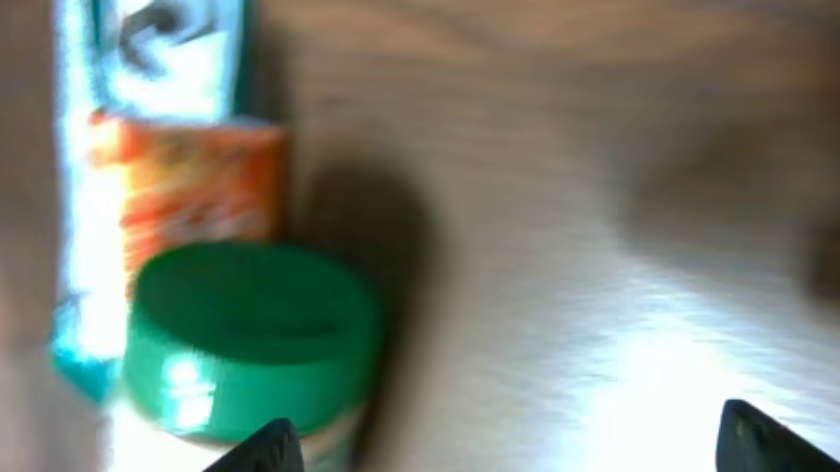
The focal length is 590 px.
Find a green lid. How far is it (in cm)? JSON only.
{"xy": [254, 328], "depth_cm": 14.9}
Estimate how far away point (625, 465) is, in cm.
14.4
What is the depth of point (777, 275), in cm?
11.8
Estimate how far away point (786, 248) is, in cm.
11.6
